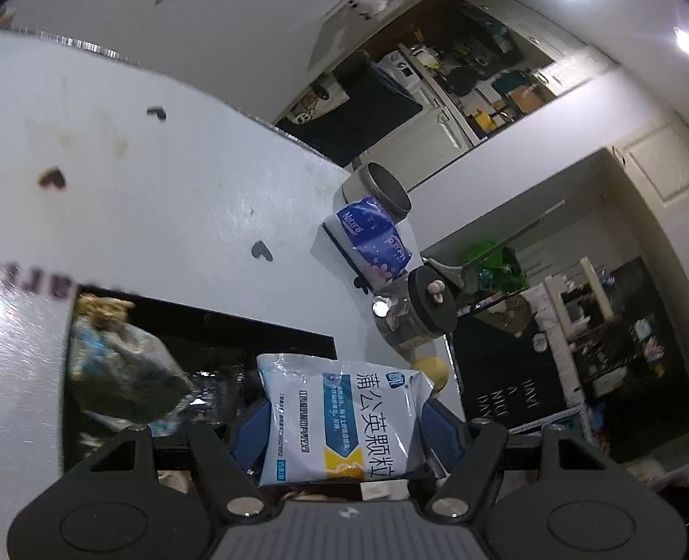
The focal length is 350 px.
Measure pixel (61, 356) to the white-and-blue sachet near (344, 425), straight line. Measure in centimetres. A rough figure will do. 20 centimeters.
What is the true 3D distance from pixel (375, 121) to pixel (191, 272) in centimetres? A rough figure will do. 117 centimeters.
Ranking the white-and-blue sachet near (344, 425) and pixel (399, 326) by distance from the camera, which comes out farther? Pixel (399, 326).
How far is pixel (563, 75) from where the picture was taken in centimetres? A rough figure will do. 146 centimeters.
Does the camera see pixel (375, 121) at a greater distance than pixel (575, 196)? No.
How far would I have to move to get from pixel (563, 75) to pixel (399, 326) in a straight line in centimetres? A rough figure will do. 203 centimeters.
